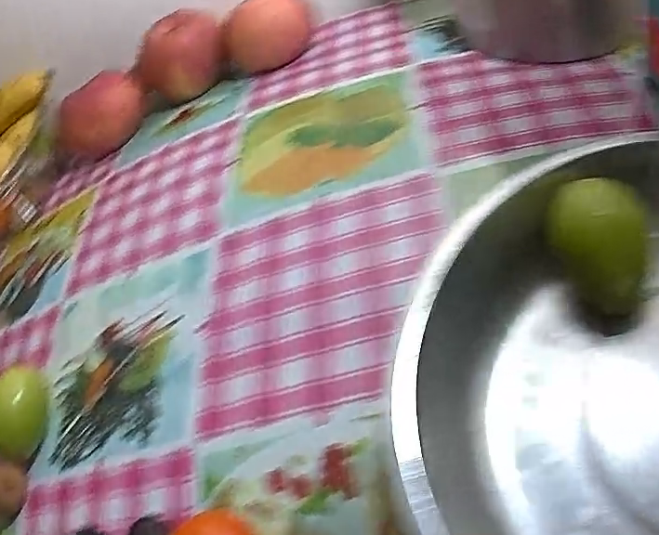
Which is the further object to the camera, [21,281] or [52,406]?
[21,281]

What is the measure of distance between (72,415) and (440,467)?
8.48 inches

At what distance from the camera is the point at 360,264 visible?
266 millimetres

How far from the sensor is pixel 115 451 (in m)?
0.256

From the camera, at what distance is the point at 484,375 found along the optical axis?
199 mm

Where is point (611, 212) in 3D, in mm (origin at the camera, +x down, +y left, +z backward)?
(-24, -100, -190)

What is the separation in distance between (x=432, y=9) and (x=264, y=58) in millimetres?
136

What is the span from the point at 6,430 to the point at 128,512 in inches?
3.61

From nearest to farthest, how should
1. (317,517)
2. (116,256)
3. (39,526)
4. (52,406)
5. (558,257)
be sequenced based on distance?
(317,517)
(558,257)
(39,526)
(52,406)
(116,256)

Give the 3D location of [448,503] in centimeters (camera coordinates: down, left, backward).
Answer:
(7.0, -3.4, -15.6)

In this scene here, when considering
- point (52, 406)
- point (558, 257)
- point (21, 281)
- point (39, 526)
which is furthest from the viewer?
point (21, 281)

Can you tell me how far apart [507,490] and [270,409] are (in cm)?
10.5

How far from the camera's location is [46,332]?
343 mm

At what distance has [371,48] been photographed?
16.17 inches

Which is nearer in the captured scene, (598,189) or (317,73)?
(598,189)

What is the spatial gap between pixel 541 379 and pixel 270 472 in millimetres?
111

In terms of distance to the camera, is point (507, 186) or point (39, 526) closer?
point (507, 186)

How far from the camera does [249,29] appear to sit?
414 millimetres

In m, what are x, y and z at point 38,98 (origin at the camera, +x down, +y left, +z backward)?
(-0.167, 0.270, -0.461)

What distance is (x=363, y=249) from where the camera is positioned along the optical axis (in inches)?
10.68

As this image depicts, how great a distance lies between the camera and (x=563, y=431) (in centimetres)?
17.9

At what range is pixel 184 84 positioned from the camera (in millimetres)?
449
